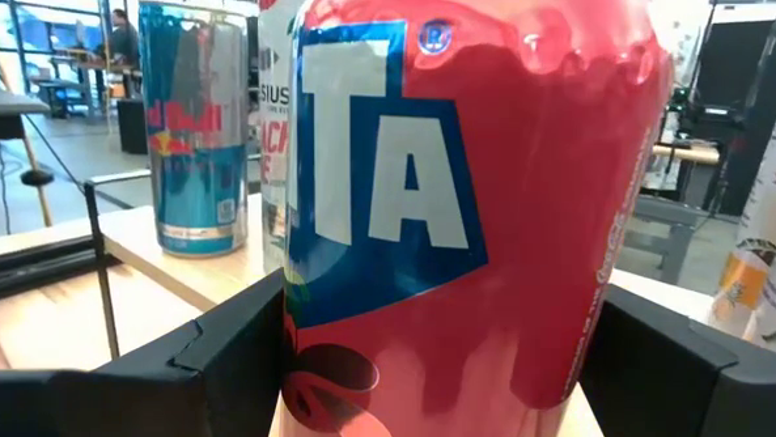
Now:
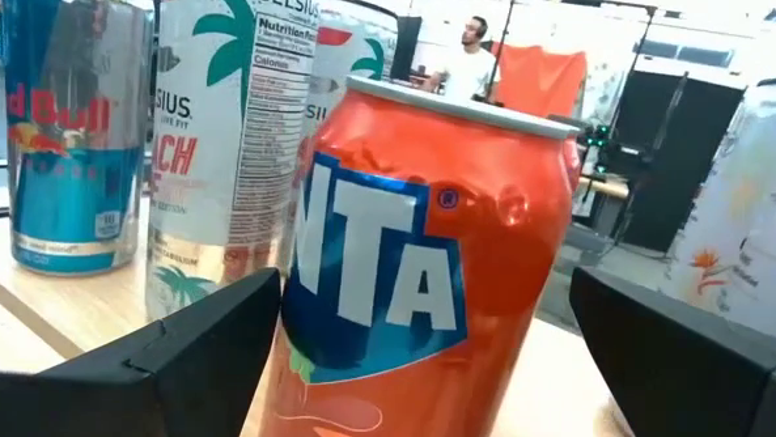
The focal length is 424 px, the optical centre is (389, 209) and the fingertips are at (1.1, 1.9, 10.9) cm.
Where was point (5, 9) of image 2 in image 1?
[142, 43]
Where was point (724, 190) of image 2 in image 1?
out of view
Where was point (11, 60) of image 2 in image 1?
[149, 81]
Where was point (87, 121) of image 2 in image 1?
[205, 124]
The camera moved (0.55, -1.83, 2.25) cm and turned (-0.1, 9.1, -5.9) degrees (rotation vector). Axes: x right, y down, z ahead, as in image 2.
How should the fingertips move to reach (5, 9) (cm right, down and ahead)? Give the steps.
Same point in image 1: (142, 43)
Lens distortion: small
With the camera's turn undone = (142, 43) rotated by (0.1, -9.1, 5.9) degrees = (63, -8)
Parallax in x = 63 - 5 = 58 px
Pixels from centre = 63 - 389 = -326 px
Depth = (focal length * move right - pixels from centre * move ahead) / parallax = (424 * 0.55 - (-326) * 2.25) / 58 = (233.2 - (-733.5)) / 58 = 966.7 / 58 = 16.7 cm
Right of the camera: about -15.3 cm
Down from the camera: about -8.0 cm
Offset = (right, down, depth) - fingertips = (-15.3, -8.0, 16.7) - (1.1, 1.9, 10.9) = (-16.4, -9.9, 5.8) cm
If I closed now, would that point be between the fingertips? no
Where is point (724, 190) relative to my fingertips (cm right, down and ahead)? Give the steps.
Same point in image 1: out of view, so can't triangulate
Depth: about 15.9 cm
Right of the camera = (x - centre x) * depth / focal length = (724 - 389) * 15.9 / 424 = 12.6 cm
Down from the camera = (y - centre y) * depth / focal length = (190 - 209) * 15.9 / 424 = -0.7 cm
Offset = (right, down, depth) - fingertips = (12.6, -0.7, 15.9) - (1.1, 1.9, 10.9) = (11.5, -2.6, 5.0) cm
If I closed now, would that point be between the fingertips? no
